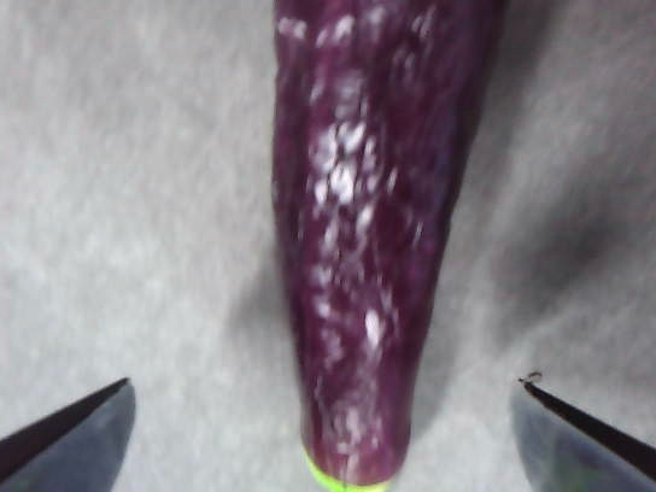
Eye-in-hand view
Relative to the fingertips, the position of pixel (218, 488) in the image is lower.
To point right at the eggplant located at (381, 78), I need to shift 0.01 m to the right and 0.07 m up.
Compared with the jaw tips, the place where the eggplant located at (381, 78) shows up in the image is higher.
